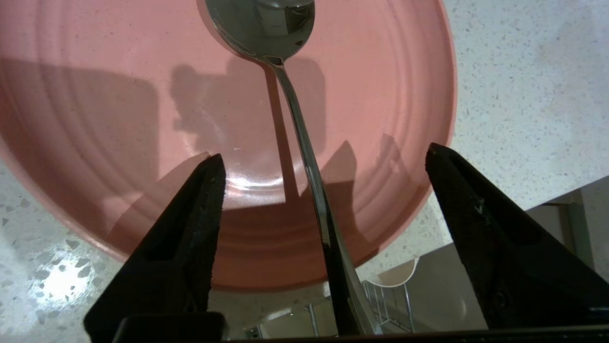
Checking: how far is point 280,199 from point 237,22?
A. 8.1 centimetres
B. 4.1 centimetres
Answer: A. 8.1 centimetres
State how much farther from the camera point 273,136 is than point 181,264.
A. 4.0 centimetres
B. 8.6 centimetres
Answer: B. 8.6 centimetres
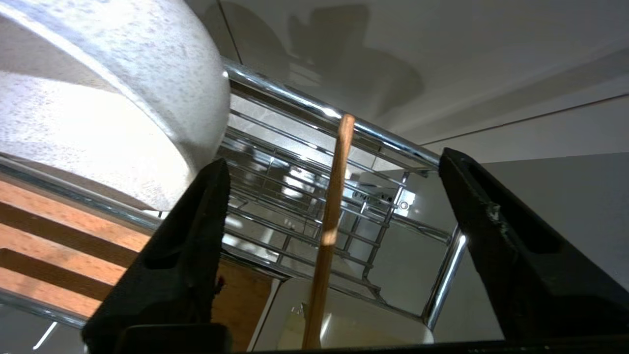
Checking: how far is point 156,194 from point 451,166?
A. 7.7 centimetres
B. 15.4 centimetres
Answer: B. 15.4 centimetres
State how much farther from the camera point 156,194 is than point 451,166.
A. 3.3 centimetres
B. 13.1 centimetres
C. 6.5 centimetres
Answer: C. 6.5 centimetres
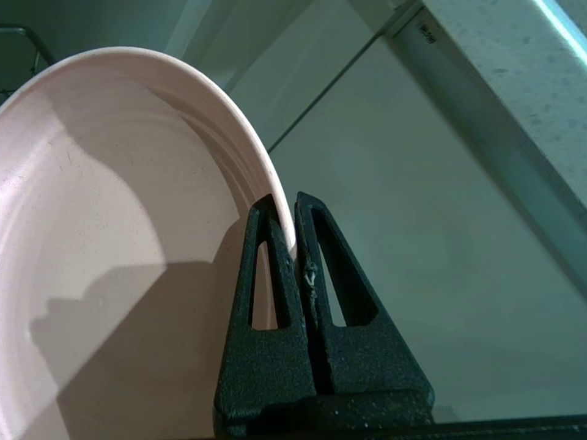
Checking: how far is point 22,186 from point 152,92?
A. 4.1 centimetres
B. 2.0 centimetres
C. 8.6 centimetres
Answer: C. 8.6 centimetres
